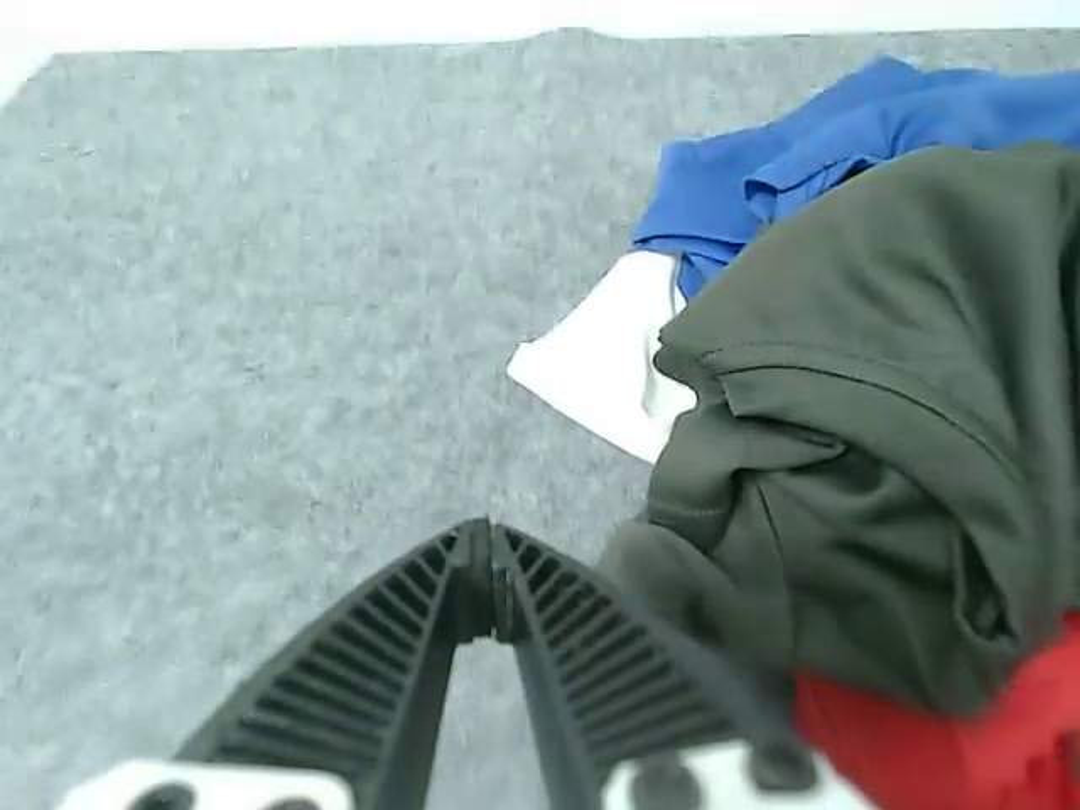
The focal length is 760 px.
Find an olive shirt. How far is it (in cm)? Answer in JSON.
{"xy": [878, 407], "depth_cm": 21.2}
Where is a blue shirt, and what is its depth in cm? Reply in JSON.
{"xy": [844, 144], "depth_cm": 27.8}
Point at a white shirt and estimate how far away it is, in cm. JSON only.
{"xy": [604, 365], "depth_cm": 31.8}
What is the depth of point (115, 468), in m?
0.320
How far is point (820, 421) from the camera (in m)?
0.220
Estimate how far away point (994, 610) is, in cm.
19.9
